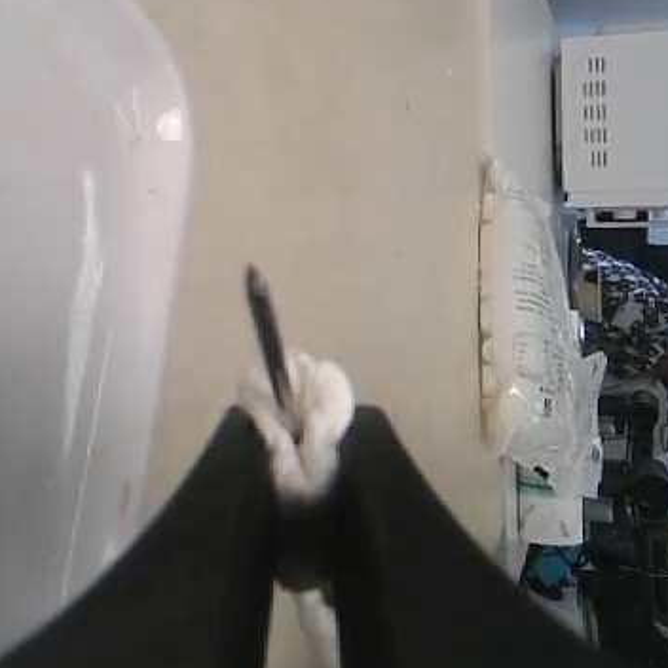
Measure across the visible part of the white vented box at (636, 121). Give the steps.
Actual size ≈ 28.8 cm
Endpoints: (635, 33), (638, 208)
Apparent size = √((638 − 635)² + (208 − 33)²) = 175 px
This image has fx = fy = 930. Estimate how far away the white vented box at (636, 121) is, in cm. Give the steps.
Distance = focal length × actual size ÷ apparent size = 930 × 28.8 ÷ 175 = 153.1 cm
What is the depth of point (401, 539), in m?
0.084
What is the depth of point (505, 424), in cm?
79.7
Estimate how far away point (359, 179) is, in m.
0.497
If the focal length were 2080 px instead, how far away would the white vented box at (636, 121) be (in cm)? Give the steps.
Distance = focal length × actual size ÷ apparent size = 2080 × 28.8 ÷ 175 = 342.3 cm
